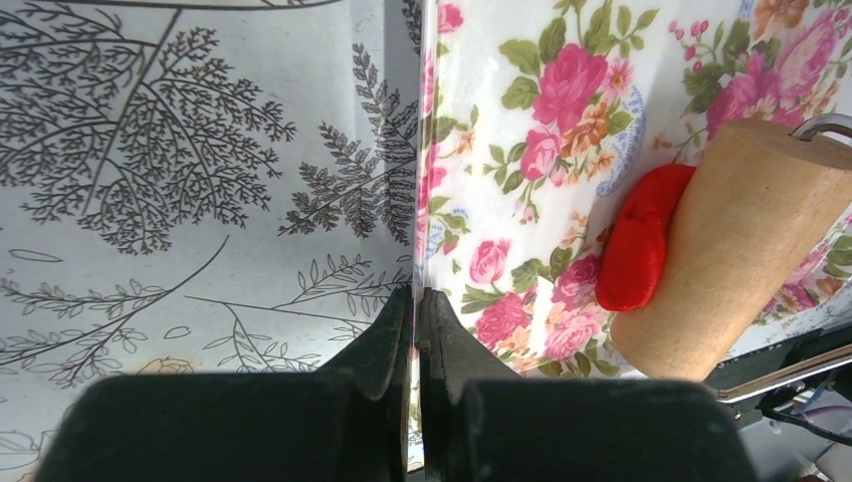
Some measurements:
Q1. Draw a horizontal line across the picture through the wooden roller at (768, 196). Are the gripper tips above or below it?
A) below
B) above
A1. A

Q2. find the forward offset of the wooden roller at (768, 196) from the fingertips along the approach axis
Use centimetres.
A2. 1.2 cm

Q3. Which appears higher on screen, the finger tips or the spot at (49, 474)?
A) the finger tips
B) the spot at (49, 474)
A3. A

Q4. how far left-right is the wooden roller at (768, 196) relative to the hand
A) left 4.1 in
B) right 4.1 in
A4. B

